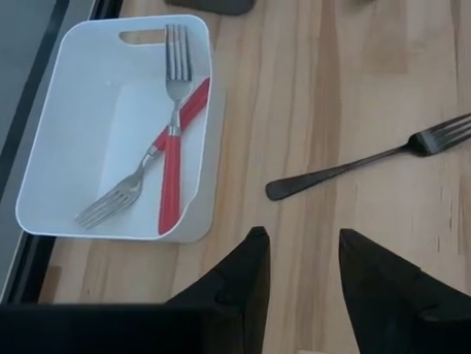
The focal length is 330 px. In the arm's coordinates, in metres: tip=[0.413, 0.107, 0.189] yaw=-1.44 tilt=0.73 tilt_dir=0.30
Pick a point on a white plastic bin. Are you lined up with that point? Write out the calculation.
White plastic bin: pixel (73, 123)
Where the gripper would land if lowered straight down: (329, 290)
Error right in the picture ≈ -0.227 m
Error up in the picture ≈ 0.148 m
Picture right, in the arm's axes = (cos(yaw), sin(yaw)) = (cos(-1.44), sin(-1.44)) = (0.130, -0.991)
Picture up, in the arm's axes = (-sin(yaw), cos(yaw)) = (0.991, 0.130)
Move = error right · picture right + error up · picture up = -0.227 · (0.130, -0.991) + 0.148 · (0.991, 0.130) = (0.117, 0.244) m
Target = tip + move = (0.413, 0.107) + (0.117, 0.244) = (0.530, 0.351) m
Length of the move = √(0.117² + 0.244²) = 0.271 m
Lined up (within 0.02 m)? 0.271 ≥ 0.02, so no
